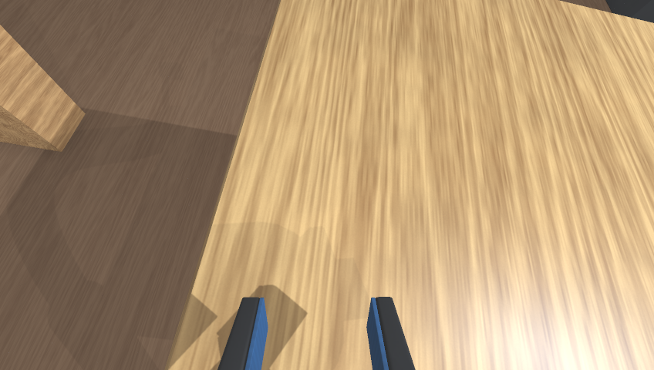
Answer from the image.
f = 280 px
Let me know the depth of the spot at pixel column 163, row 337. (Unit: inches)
32.4 inches

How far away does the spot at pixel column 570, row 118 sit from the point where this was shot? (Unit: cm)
22.7 centimetres

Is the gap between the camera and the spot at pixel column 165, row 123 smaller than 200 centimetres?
Yes

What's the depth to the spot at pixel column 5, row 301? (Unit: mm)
805 millimetres

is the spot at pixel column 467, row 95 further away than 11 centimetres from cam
Yes

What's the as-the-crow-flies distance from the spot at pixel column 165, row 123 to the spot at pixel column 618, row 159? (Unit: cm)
126.5 centimetres

